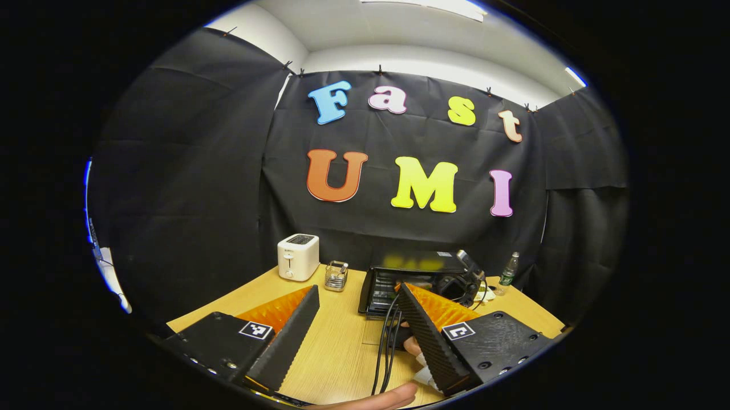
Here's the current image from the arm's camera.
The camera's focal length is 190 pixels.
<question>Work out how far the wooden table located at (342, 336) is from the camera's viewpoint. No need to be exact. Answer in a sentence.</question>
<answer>It's roughly 34 cm from the lens.</answer>
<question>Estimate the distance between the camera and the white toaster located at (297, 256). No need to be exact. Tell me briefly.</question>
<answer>Roughly 56 cm from the viewpoint.</answer>
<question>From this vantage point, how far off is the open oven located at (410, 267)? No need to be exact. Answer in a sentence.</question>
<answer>The camera is 42 cm from the open oven located at (410, 267).</answer>
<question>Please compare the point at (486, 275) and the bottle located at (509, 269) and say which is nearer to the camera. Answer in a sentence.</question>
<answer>The bottle located at (509, 269) is closer to the camera.</answer>
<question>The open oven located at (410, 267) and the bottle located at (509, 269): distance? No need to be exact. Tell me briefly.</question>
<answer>Just about 45 cm.</answer>
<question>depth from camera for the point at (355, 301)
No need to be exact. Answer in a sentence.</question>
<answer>It's about 51 cm away.</answer>
